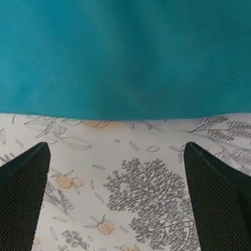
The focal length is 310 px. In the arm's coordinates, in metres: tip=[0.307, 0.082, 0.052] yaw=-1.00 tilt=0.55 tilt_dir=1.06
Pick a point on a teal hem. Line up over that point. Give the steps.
Teal hem: at (64, 11)
Where the gripper would land: (135, 115)
Offset right in the picture: about -0.043 m
Offset up in the picture: about 0.059 m
Picture right, in the arm's axes = (cos(yaw), sin(yaw)) = (cos(-1.00), sin(-1.00)) = (0.540, -0.841)
Picture up, in the arm's axes = (-sin(yaw), cos(yaw)) = (0.841, 0.540)
Move = offset right * picture right + offset up * picture up = -0.043 * (0.540, -0.841) + 0.059 * (0.841, 0.540) = (0.026, 0.068) m
Goal = tip + move = (0.307, 0.082) + (0.026, 0.068) = (0.333, 0.150) m
Length of the move = sqrt(0.026^2 + 0.068^2) = 0.073 m
Lined up to begin with (within 0.02 m)? 0.073 >= 0.02, so no
